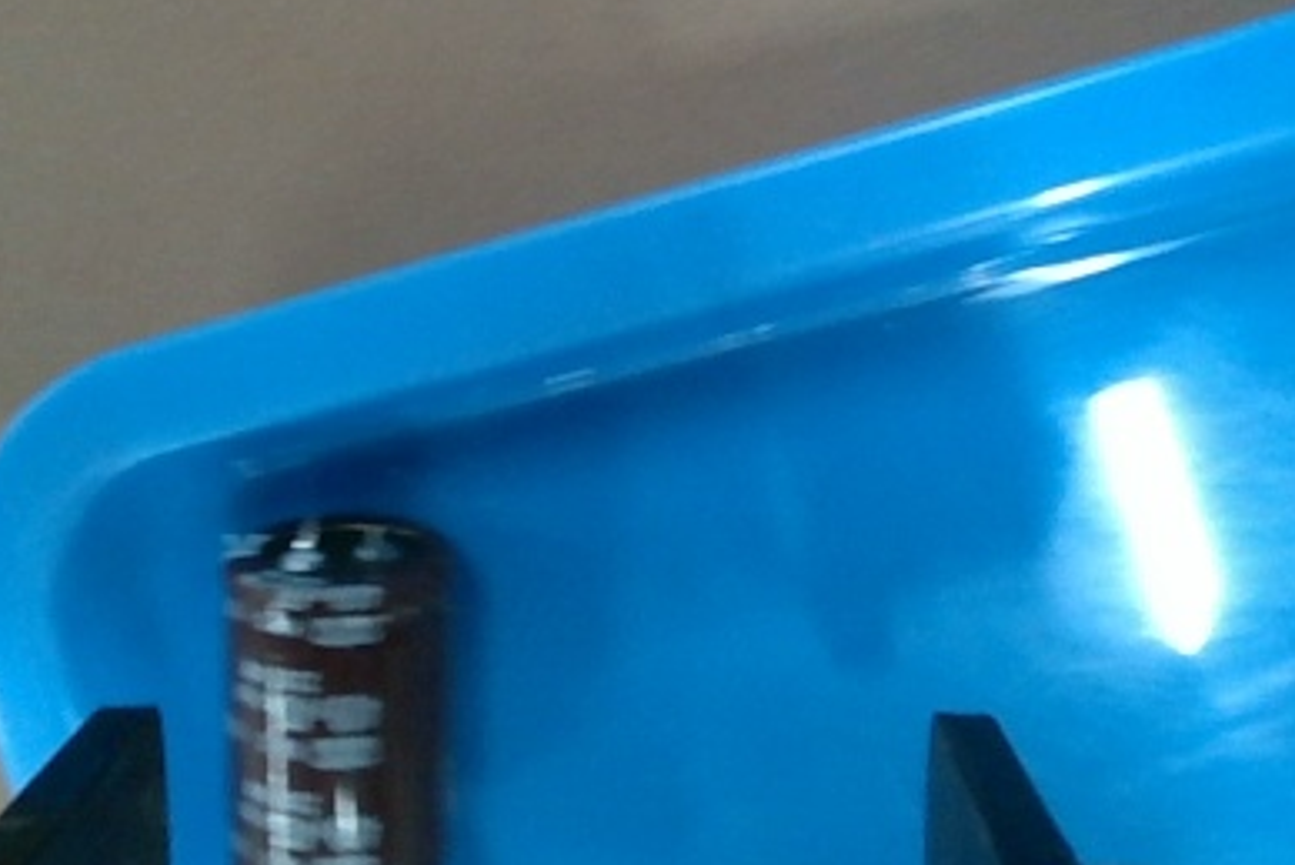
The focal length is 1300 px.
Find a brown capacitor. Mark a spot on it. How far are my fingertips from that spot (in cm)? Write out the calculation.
Where the fingertips would meet: pixel (546, 784), depth ≈ 16.4 cm
Brown capacitor: pixel (335, 719), depth ≈ 15.8 cm
Ahead = object depth - fingertip depth = 15.8 - 16.4 = -0.6 cm
Right of the fingertips ≈ -2.6 cm
Down from the fingertips ≈ -1.0 cm
Distance = √(ahead² + right² + down²) = √((-0.6)² + (-2.6)² + (-1.0)²) = 2.8 cm
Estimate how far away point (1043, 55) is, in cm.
16.4
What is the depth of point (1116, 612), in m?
0.171
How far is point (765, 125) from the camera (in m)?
0.170
